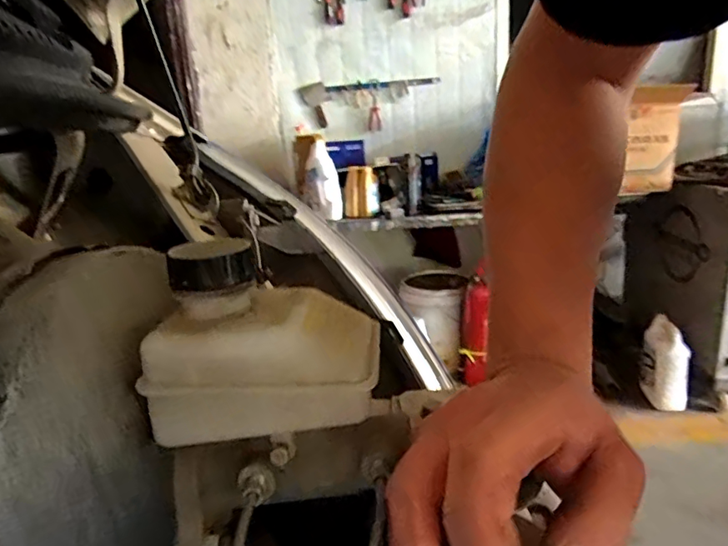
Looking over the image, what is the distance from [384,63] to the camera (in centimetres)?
215.5

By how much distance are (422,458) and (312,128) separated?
2.145 meters

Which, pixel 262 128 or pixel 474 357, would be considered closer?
pixel 474 357

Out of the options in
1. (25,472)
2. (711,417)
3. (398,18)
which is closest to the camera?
(25,472)

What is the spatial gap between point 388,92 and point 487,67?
418 mm

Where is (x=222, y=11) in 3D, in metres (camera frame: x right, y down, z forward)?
(-0.551, -1.018, 2.072)

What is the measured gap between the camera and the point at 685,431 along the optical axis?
1694 millimetres

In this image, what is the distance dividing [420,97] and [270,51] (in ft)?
2.108

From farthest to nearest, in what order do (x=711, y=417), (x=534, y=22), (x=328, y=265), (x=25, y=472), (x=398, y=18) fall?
(x=398, y=18) → (x=711, y=417) → (x=328, y=265) → (x=534, y=22) → (x=25, y=472)

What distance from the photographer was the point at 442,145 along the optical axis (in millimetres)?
2233

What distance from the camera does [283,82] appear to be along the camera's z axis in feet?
7.349

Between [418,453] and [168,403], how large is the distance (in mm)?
113

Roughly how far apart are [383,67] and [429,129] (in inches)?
12.39

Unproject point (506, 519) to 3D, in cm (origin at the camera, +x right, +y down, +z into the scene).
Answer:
(4.9, 8.5, 18.2)

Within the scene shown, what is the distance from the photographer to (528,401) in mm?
218

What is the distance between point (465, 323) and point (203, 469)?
70.33 inches

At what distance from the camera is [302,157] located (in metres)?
2.141

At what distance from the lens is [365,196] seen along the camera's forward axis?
1.957m

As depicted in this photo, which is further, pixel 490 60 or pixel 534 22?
pixel 490 60

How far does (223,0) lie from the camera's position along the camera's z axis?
2.041 meters

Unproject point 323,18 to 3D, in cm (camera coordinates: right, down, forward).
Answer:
(-16.4, -102.4, 214.3)

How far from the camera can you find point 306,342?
243 mm
